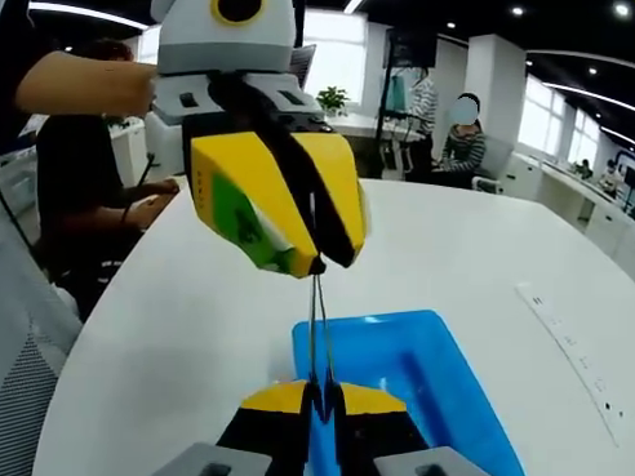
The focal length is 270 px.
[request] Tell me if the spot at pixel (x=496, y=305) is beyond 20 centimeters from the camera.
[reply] yes
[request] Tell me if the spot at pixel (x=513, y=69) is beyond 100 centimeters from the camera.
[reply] yes
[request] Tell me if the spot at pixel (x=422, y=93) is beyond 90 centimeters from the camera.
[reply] yes
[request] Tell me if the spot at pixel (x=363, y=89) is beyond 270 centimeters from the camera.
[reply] yes
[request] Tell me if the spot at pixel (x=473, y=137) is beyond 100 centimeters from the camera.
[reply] yes
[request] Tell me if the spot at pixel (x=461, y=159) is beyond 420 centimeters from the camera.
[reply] no
